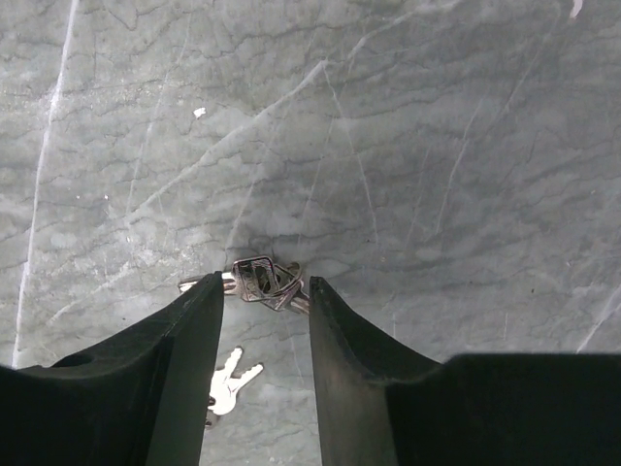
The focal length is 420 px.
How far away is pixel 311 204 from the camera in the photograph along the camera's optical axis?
0.159 metres

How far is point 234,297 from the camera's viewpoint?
169mm

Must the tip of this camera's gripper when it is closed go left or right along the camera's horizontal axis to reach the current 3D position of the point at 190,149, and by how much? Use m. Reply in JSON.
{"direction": "left", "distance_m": 0.026}

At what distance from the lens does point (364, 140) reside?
152 mm

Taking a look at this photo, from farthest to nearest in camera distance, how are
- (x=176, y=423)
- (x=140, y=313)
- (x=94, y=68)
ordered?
(x=140, y=313)
(x=94, y=68)
(x=176, y=423)

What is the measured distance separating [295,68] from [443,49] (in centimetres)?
5.0

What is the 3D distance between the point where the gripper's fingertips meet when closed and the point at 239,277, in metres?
0.020

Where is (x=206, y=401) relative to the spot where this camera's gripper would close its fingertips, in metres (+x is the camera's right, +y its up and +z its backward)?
(-0.012, -0.028, 0.035)

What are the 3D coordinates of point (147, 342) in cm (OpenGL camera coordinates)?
(-3.3, -2.2, -8.3)

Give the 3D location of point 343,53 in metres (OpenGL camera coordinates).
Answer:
(0.011, 0.060, -0.142)

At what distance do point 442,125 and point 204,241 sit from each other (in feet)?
0.319

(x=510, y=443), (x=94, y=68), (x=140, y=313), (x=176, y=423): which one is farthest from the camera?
(x=140, y=313)

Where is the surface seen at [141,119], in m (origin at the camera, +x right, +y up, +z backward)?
(-0.060, 0.040, -0.145)

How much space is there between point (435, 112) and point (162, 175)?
100 millimetres

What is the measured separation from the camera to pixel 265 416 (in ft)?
0.620

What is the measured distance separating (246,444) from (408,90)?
0.167 meters

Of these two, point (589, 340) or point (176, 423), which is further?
point (589, 340)

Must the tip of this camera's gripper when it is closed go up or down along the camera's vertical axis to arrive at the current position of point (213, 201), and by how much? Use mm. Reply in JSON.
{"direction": "up", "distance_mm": 30}

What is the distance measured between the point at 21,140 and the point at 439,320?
6.91 inches

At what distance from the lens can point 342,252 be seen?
0.166 metres

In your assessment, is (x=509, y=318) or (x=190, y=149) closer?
(x=190, y=149)

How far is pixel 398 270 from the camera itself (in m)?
0.170

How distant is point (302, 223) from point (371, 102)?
50 millimetres

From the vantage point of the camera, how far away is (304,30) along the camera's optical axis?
0.457 ft

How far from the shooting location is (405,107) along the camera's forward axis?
149mm

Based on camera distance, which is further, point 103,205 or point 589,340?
point 589,340

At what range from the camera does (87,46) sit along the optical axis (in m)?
0.136
